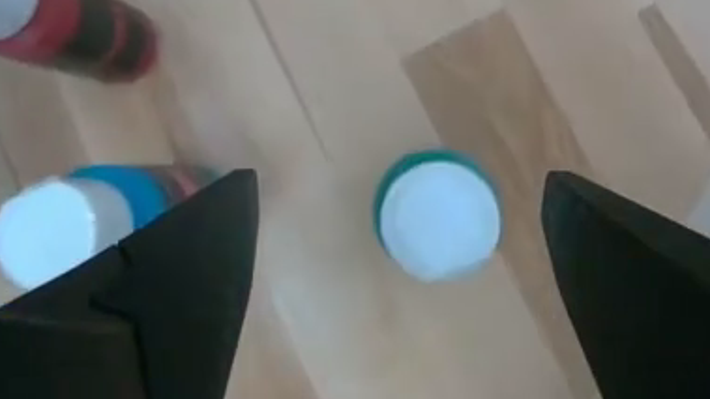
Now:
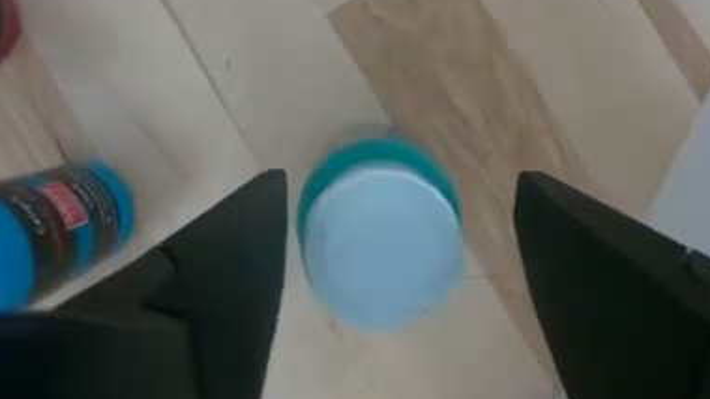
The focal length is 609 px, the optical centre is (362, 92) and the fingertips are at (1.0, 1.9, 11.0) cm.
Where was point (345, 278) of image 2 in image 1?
[408, 242]
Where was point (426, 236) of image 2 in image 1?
[472, 224]
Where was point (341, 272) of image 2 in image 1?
[406, 239]
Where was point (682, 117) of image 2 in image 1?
[703, 166]
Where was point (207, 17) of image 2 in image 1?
[303, 55]
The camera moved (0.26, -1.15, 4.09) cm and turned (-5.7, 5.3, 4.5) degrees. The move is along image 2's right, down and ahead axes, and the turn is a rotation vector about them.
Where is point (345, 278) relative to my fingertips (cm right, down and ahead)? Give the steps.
Same point in image 1: (408, 242)
Lens distortion: small
With the camera's turn undone = (408, 242) rotated by (5.7, -5.3, -4.5) degrees = (360, 177)
Shift in y = 177 - 278 = -101 px
Pixels from centre = 177 - 92 = 85 px
Depth = (focal length · move down - pixels from centre · move ahead) / shift = (609 · (-1.15) - 85 · 4.09) / (-101) = (-700.35 - 347.65) / (-101) = -1048 / (-101) = 10.4 cm
Right of the camera = (x - centre x) · depth / focal length = (345 - 362) · 10.4 / 609 = -0.3 cm
Down from the camera = (y - centre y) · depth / focal length = (278 - 92) · 10.4 / 609 = 3.2 cm
Offset = (right, down, depth) - fingertips = (-0.3, 3.2, 10.4) - (1.0, 1.9, 11.0) = (-1.3, 1.3, -0.6) cm
Would closing now pinch that exact spot? maybe
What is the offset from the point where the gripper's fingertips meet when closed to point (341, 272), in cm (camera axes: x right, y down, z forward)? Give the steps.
Same point in image 1: (406, 239)
Lens distortion: small
With the camera's turn undone = (406, 239) rotated by (5.7, -5.3, -4.5) degrees = (358, 174)
Shift in y = 174 - 272 = -98 px
Pixels from centre = 174 - 92 = 82 px
Depth = (focal length · move down - pixels from centre · move ahead) / shift = (609 · (-1.15) - 82 · 4.09) / (-98) = (-700.35 - 335.38) / (-98) = -1035.73 / (-98) = 10.6 cm
Right of the camera = (x - centre x) · depth / focal length = (341 - 362) · 10.6 / 609 = -0.4 cm
Down from the camera = (y - centre y) · depth / focal length = (272 - 92) · 10.6 / 609 = 3.1 cm
Offset = (right, down, depth) - fingertips = (-0.4, 3.1, 10.6) - (1.0, 1.9, 11.0) = (-1.4, 1.2, -0.4) cm
Would closing now pinch that exact spot? maybe
